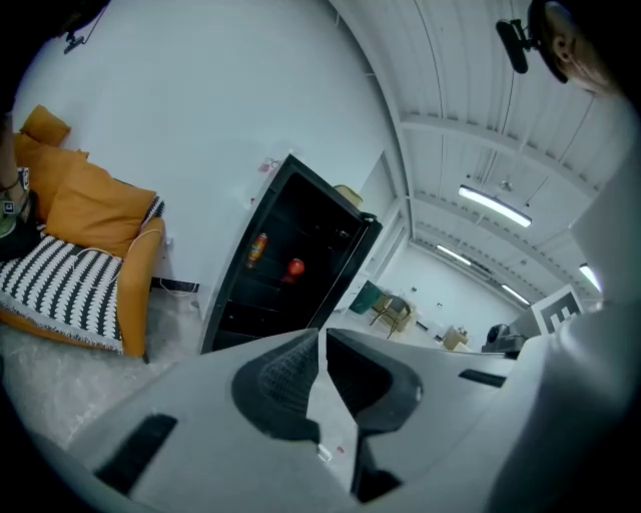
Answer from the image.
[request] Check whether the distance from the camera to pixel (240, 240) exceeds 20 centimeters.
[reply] Yep
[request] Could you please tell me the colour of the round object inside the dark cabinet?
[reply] Red
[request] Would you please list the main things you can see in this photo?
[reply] I can see a sofa with cushions and a patterned cover, a dark cabinet holding a few items, ceiling lights, and a gripper.
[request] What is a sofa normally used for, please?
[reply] It is normally used for sitting or relaxing on.
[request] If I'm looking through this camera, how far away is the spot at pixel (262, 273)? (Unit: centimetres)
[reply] 71.9 centimeters
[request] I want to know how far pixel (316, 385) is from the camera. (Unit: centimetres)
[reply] 86.7 centimeters
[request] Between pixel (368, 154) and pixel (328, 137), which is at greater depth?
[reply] Pixel (368, 154)
